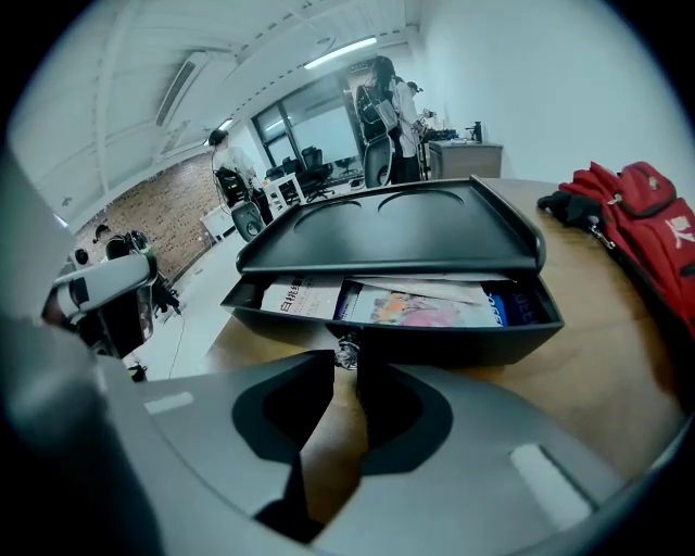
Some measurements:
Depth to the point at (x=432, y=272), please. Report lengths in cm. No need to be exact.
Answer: Around 9 cm.
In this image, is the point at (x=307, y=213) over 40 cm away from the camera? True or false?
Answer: False.
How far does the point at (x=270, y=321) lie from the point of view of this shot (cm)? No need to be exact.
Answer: Around 11 cm.
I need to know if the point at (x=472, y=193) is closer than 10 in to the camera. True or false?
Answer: True.
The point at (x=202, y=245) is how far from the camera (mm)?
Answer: Around 3513 mm.
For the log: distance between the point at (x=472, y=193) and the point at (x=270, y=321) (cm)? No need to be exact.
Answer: Around 22 cm.
